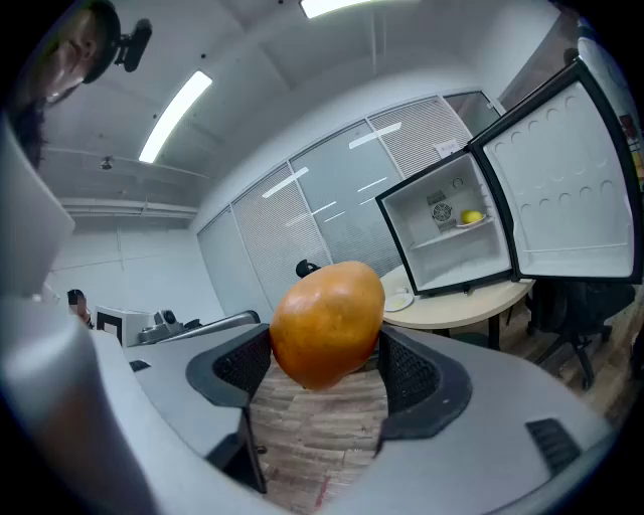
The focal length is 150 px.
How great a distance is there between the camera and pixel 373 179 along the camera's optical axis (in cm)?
150.2

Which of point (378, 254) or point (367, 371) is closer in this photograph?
point (367, 371)

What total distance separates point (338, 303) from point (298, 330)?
2.4 cm

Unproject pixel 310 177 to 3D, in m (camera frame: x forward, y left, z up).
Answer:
(1.704, 0.154, 0.921)

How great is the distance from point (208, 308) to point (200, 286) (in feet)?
1.35

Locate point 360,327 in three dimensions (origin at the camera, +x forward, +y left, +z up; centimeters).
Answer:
(7.2, -1.9, -3.8)

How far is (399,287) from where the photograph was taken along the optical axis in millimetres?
788

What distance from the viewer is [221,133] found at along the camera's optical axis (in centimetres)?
189.1

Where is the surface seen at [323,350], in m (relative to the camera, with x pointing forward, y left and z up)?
(0.067, 0.000, -0.047)

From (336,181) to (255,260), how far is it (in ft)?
4.87

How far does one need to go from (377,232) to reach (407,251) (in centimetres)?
102.8

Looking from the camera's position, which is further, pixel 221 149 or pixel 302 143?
pixel 221 149

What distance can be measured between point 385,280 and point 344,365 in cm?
105.3

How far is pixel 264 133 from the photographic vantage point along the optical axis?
71.37 inches

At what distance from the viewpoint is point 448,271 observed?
55.9cm

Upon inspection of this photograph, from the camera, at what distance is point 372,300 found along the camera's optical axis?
0.266 feet

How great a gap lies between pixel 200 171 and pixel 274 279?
8.602 feet

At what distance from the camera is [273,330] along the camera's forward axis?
0.08 metres

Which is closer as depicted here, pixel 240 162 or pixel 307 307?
pixel 307 307

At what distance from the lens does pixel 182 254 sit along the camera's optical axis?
2.12 metres

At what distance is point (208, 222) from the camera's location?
2261 millimetres

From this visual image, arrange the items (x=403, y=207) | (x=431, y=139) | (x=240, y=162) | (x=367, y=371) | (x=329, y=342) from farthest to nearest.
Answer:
(x=240, y=162) → (x=431, y=139) → (x=367, y=371) → (x=403, y=207) → (x=329, y=342)

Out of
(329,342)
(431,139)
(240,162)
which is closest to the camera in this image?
(329,342)
